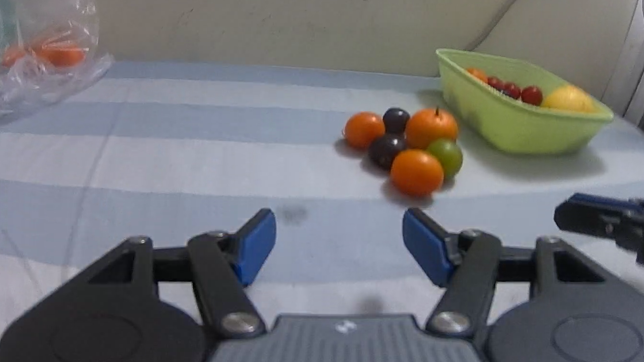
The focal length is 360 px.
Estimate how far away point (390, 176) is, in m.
0.243
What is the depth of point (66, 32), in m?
0.273
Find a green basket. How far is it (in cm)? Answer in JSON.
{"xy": [519, 127], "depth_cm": 27.4}
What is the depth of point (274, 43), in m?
0.400
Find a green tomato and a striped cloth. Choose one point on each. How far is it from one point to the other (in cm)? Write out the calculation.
Green tomato: at (442, 148), depth ≈ 24.1 cm
Striped cloth: at (171, 153), depth ≈ 22.4 cm
Gap in the image plane ≈ 18.7 cm
Depth gap = 24.1 − 22.4 = 1.7 cm
Total distance = √(gap in the image plane² + depth gap²) = √(18.7² + 1.7²) = 18.8 cm
